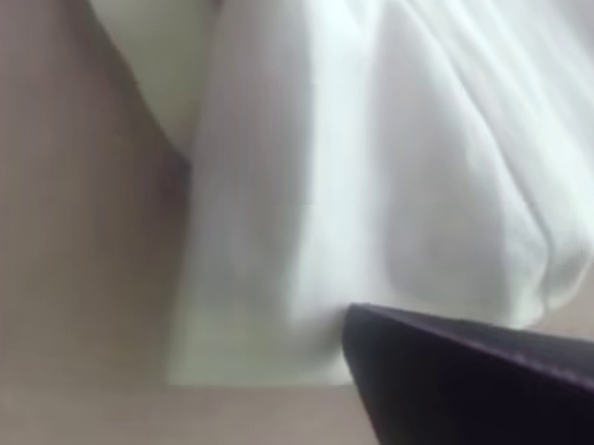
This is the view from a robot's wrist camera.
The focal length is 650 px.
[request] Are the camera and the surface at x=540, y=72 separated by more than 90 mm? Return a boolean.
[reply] true
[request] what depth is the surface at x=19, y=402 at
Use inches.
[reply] 6 in
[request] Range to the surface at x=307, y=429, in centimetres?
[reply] 16 cm
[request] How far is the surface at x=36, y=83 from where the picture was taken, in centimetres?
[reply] 13 cm
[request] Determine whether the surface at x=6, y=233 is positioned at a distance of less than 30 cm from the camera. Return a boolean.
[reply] true
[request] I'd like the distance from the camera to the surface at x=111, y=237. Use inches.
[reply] 6 in
